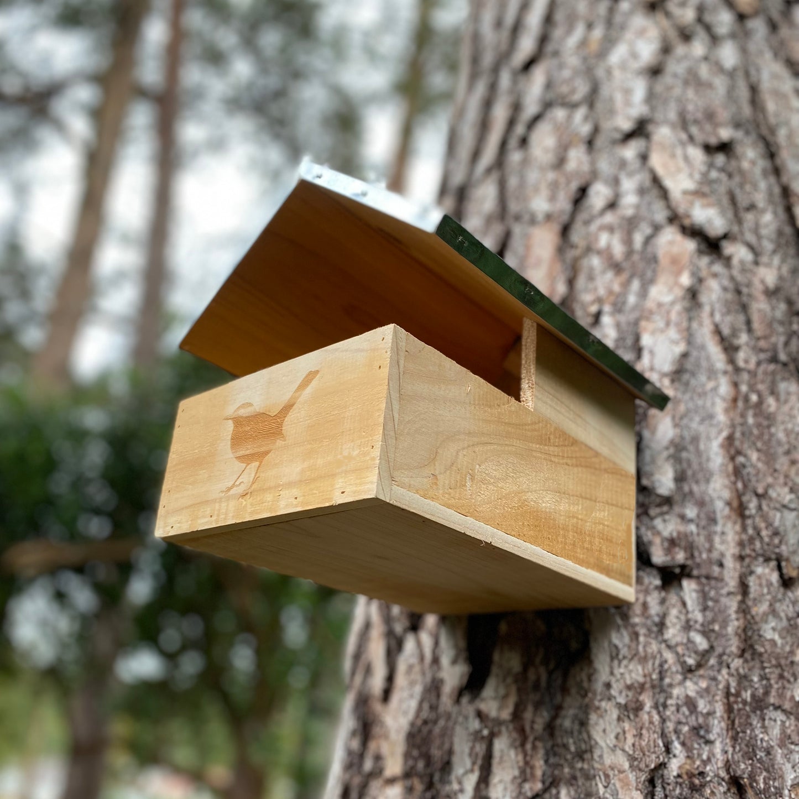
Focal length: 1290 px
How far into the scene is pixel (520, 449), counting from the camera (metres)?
approx. 0.673 m
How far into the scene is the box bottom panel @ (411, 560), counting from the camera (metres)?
approx. 0.677 m
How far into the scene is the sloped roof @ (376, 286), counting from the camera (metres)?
approx. 0.768 m
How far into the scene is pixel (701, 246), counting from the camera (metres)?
approx. 0.891 m
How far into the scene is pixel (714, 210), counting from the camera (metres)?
approx. 0.905 m
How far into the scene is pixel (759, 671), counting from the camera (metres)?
approx. 0.732 m
